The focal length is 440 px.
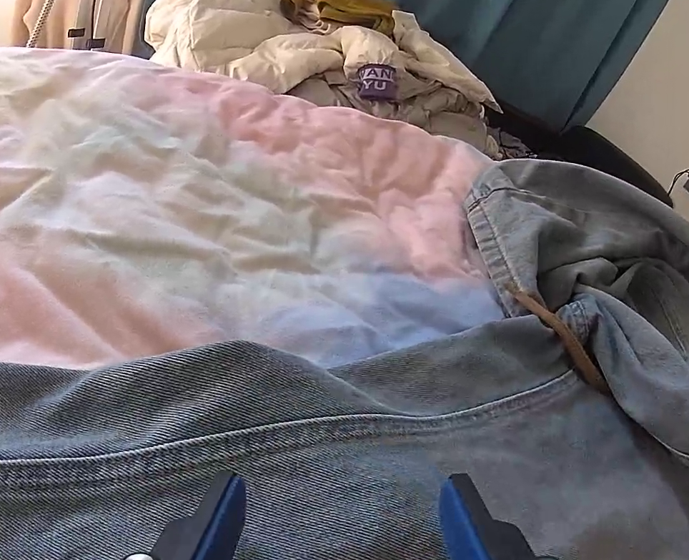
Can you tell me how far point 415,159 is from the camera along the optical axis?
45.3cm

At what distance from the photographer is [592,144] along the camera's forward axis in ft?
5.04

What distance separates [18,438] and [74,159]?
20.5 centimetres

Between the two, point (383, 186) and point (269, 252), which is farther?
point (383, 186)

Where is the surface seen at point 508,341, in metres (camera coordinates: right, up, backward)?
(0.106, -0.037, -0.268)

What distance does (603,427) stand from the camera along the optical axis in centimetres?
25.4

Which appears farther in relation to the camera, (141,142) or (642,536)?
(141,142)

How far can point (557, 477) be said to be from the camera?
0.677 feet

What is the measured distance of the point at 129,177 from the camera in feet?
0.84

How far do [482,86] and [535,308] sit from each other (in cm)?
89.4

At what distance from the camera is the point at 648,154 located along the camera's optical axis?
1.38 meters

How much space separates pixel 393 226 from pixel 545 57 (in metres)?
1.57

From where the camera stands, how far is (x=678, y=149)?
1.25m

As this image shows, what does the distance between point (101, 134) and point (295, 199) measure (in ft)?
0.51

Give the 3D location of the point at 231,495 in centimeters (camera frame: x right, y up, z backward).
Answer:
(-2.9, -5.3, -9.8)

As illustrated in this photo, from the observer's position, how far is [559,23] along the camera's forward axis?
133.1 cm

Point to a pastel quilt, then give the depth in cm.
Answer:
[89,217], 21.3 cm

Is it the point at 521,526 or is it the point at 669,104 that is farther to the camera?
the point at 669,104
